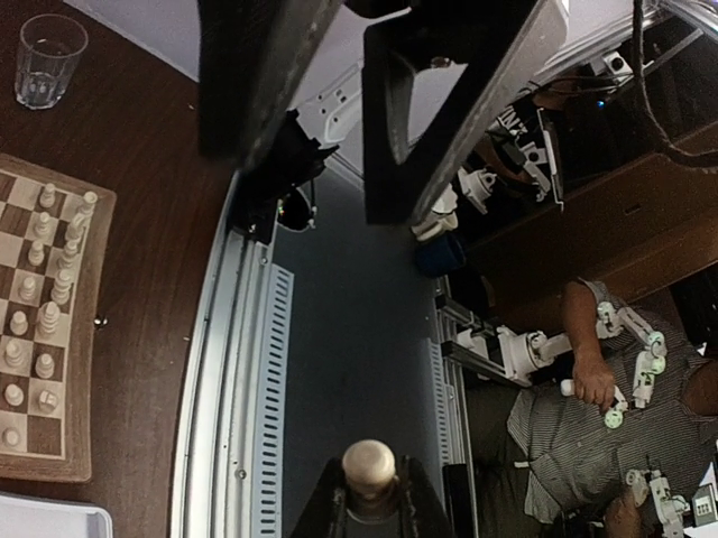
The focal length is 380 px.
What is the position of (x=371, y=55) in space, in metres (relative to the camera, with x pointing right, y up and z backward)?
(0.001, 0.073, -0.108)

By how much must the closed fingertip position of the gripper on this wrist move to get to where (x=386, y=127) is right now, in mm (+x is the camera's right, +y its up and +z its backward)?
(4, 95, -5)

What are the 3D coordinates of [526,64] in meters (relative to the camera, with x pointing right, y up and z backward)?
(0.043, 0.059, -0.086)

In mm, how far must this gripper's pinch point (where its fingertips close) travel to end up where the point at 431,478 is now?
559

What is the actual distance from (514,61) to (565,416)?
957mm

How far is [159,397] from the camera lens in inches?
12.60

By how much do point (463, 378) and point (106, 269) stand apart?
70.6 centimetres

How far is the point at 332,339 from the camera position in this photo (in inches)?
21.20

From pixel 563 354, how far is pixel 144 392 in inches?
37.15

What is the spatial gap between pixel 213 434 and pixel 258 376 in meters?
0.092

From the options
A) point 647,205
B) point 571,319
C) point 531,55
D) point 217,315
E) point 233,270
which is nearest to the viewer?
point 531,55

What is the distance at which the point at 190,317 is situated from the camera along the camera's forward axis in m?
0.383

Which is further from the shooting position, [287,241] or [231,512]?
[287,241]

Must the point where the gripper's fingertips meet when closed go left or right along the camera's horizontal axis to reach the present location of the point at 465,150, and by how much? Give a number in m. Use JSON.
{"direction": "right", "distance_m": 0.023}

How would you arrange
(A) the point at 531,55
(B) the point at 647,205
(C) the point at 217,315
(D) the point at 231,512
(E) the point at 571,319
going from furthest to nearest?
(B) the point at 647,205
(E) the point at 571,319
(C) the point at 217,315
(D) the point at 231,512
(A) the point at 531,55

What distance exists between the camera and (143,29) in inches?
18.12

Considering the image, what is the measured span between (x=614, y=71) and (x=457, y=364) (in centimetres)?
67.6

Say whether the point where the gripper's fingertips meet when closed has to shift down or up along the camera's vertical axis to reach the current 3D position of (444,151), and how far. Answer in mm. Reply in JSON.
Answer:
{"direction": "up", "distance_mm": 83}

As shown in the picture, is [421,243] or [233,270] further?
[421,243]

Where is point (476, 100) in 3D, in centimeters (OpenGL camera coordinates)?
(2.6, 4.4, -8.3)

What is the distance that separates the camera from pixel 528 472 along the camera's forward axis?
0.800 metres

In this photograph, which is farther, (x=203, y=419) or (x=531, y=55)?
(x=203, y=419)

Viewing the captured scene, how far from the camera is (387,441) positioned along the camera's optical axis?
533 mm

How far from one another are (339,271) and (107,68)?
48.8cm

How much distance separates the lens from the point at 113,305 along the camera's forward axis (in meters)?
0.319

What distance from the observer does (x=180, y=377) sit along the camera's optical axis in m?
0.346

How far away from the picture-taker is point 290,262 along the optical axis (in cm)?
53.6
